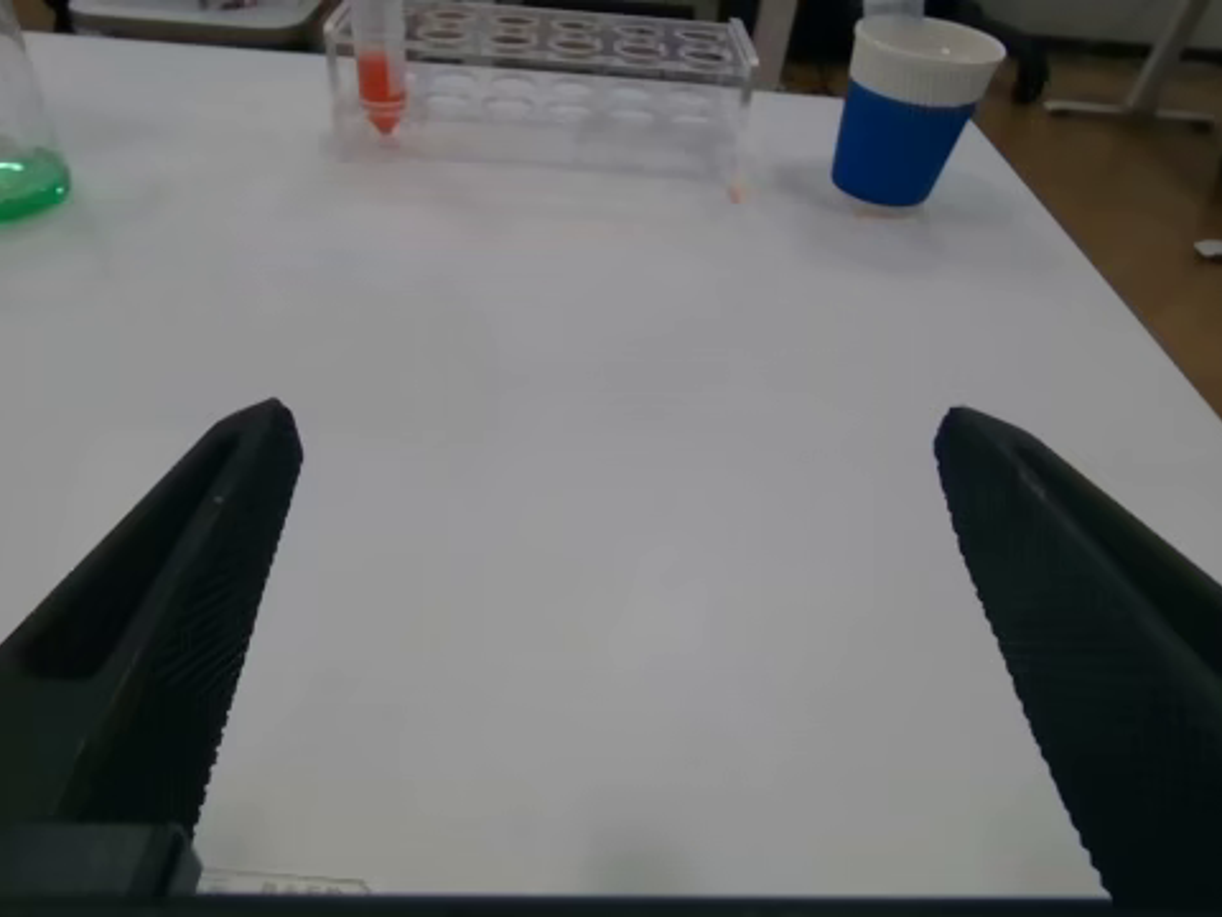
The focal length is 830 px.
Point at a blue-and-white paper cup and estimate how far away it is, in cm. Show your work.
Position in the image: (927, 62)
Edge pixels: (846, 100), (966, 121)
Span in pixels = √((966 - 846)² + (121 - 100)²) = 122 px
Real span ≈ 6.4 cm
Distance from the camera = focal length · real span / span in pixels = 830 · 6.4 / 122 = 43.5 cm
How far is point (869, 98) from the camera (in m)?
0.445
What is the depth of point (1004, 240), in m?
0.474
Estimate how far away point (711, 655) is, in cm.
26.5
